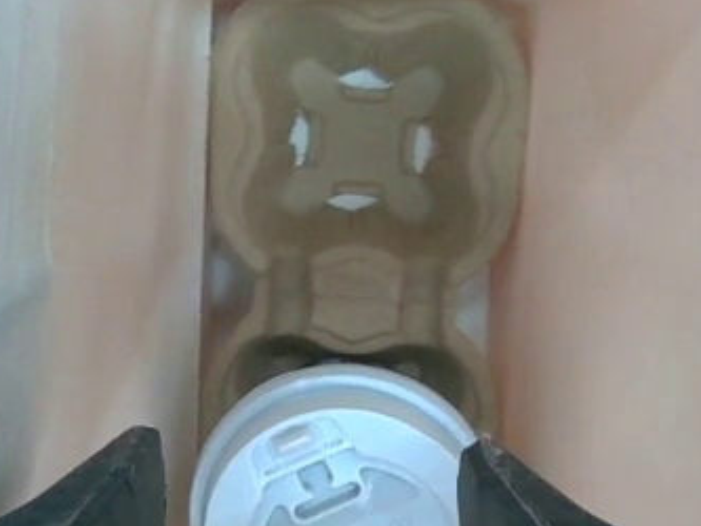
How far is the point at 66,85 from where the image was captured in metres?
0.159

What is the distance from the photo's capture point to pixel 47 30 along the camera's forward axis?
149mm

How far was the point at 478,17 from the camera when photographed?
24.1 cm

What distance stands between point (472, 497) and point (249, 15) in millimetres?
151

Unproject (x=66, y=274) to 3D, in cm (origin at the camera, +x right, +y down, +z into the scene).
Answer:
(-5.1, 0.2, 16.2)

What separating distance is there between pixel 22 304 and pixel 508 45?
0.493ft

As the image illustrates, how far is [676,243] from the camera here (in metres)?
0.195

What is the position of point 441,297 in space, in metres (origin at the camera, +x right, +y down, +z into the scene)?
(0.024, 0.010, 0.246)

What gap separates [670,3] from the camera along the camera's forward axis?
0.198 metres

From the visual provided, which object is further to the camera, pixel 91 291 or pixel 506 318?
pixel 506 318

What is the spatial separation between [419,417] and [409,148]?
8.3 centimetres

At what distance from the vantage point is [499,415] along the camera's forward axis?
9.99 inches

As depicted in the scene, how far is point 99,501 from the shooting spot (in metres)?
0.106

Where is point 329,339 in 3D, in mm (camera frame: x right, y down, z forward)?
(-6, 21, 242)

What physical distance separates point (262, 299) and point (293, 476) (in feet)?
0.221

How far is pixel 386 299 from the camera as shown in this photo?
0.244m

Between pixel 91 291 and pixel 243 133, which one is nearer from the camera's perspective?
pixel 91 291

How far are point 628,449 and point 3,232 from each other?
5.56 inches

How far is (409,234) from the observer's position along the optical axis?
0.245 meters

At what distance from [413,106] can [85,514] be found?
0.541 ft
